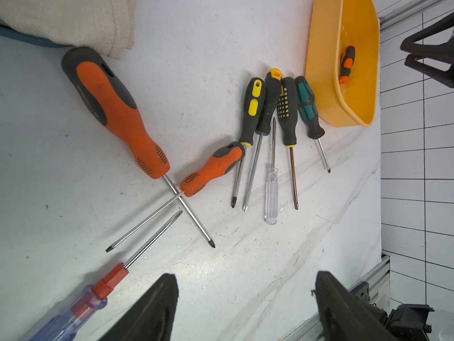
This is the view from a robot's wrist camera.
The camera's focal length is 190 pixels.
Suppose the large orange-and-black screwdriver at (107, 98) gets bumped rightward in the photo. Does that move it toward the centre?
(A) no (B) yes
=> B
If the large orange-and-black screwdriver at (107, 98) got shoved toward the green-handled screwdriver at (306, 96), would it move to the right from the camera's view?
(A) yes (B) no
=> A
If the camera focused exactly on the green-handled screwdriver at (306, 96), would the large orange-and-black screwdriver at (107, 98) be blurred because it lies behind the focus or in front of the focus?
(A) behind the focus (B) in front of the focus
=> B
